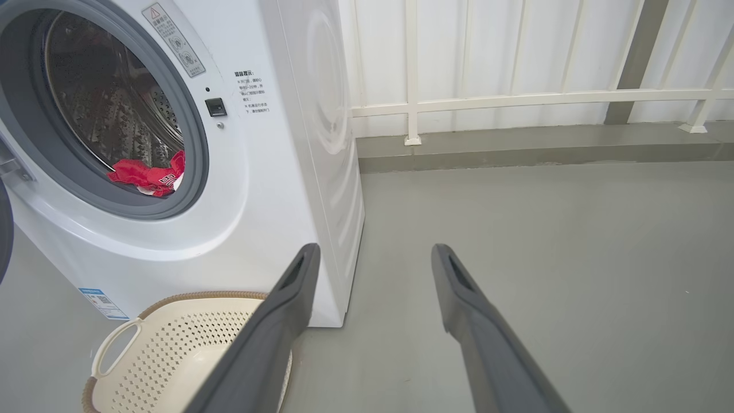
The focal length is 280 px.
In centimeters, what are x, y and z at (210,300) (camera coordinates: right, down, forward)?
(-28.4, 17.8, 52.1)

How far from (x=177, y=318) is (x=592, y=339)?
76.3 cm

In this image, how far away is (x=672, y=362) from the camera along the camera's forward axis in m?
0.422

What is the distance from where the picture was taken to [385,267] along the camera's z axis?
0.692 meters

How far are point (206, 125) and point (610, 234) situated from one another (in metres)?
0.891

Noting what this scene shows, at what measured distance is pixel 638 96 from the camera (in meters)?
0.975

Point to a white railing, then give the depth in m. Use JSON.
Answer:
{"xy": [516, 98], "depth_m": 1.037}

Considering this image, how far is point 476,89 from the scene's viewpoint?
1.067 m

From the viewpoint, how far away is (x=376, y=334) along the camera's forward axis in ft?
1.797

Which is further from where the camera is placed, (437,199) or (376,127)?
(376,127)

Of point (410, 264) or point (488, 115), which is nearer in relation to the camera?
point (410, 264)

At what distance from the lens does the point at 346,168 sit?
2.017ft

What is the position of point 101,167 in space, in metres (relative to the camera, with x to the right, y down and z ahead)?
(-0.470, -0.068, 0.491)

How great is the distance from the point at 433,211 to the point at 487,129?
21.74 inches

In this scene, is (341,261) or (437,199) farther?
(437,199)

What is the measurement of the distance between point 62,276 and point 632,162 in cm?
187.3

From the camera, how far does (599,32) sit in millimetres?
922

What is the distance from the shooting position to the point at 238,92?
12.38 inches
